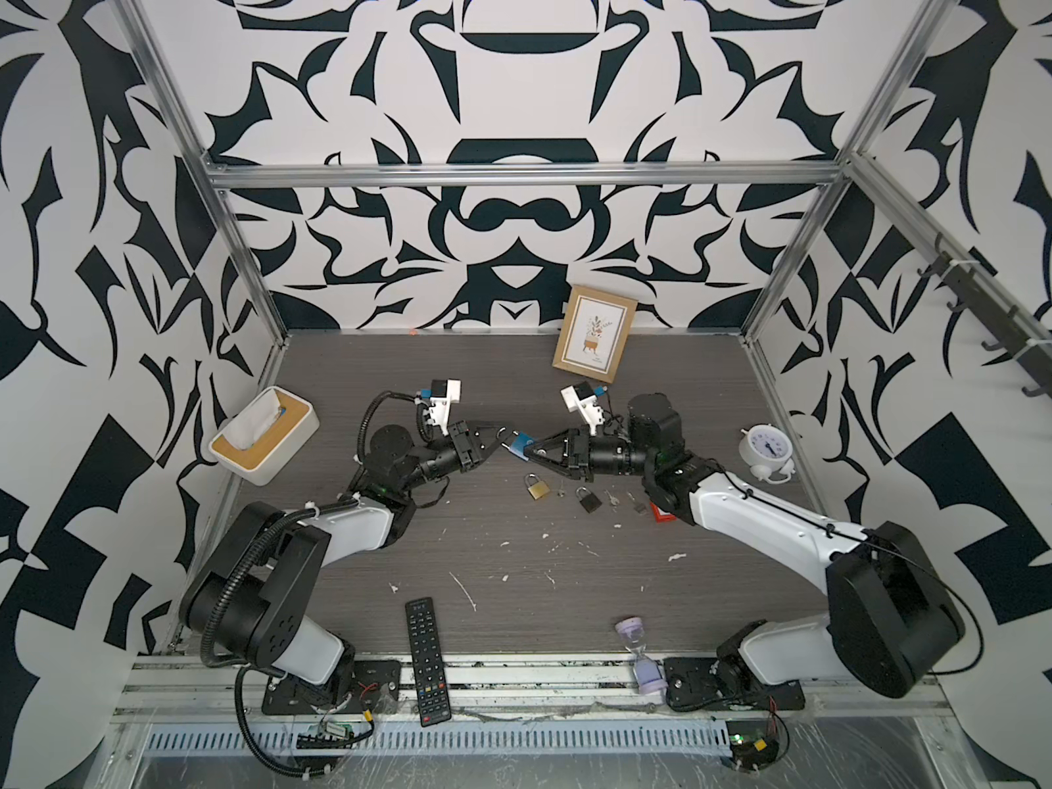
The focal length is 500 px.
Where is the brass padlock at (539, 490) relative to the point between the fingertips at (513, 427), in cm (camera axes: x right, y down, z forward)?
5.8, 14.0, 19.5
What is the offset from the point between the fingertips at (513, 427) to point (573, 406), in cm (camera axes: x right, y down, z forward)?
9.2, -3.3, -1.1
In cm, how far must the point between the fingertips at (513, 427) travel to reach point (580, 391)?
11.8
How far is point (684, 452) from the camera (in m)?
0.68
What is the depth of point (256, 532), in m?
0.48
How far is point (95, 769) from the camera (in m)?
0.69
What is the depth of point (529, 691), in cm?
76.0
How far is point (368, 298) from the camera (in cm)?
120.8
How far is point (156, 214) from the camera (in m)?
0.83
